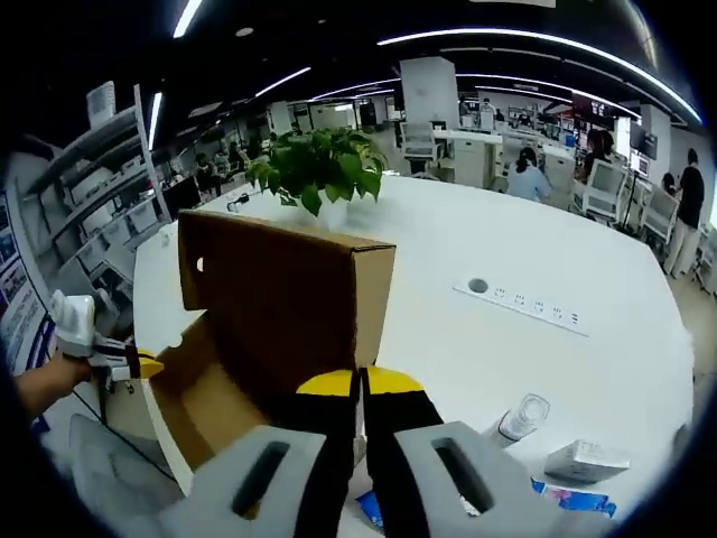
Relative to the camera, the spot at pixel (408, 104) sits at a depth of 4.56 m.
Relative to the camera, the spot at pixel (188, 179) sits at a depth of 2.03 m.
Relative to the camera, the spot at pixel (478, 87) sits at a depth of 4.13 m.
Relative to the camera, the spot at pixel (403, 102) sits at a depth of 4.76 m.
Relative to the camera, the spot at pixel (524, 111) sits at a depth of 3.82 m.
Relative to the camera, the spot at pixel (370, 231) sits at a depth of 0.63 m.
